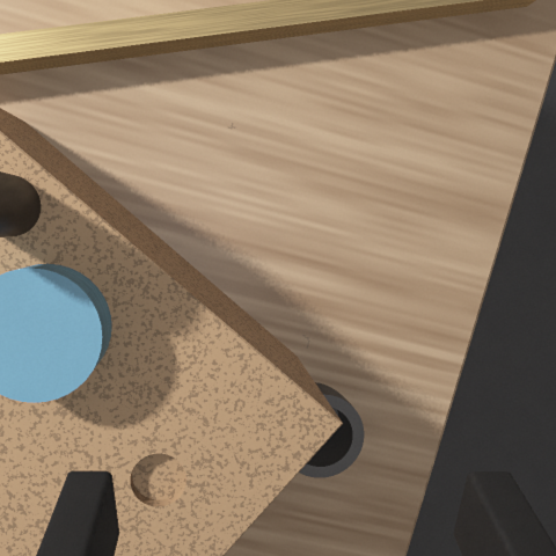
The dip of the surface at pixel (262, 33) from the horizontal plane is 88°.
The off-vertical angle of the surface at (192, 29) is 90°.
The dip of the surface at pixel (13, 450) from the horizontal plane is 0°.
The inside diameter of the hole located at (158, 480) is 1.6 centimetres.
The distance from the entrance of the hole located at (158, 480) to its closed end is 0.4 centimetres.
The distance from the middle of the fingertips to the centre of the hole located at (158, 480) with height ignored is 3.3 centimetres.
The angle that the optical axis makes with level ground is 80°.
